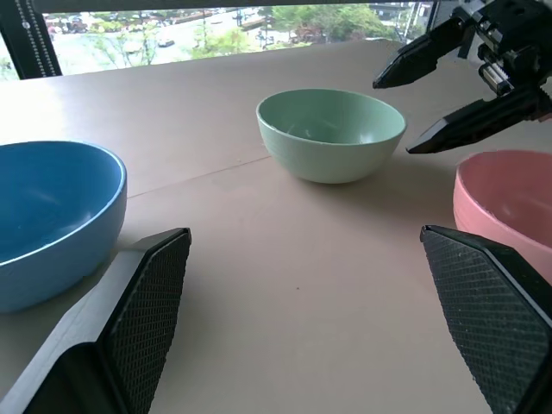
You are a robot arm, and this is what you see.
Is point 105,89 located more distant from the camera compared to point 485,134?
yes
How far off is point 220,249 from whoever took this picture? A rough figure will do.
approximately 0.24 m
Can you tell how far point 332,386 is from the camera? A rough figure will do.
approximately 0.16 m
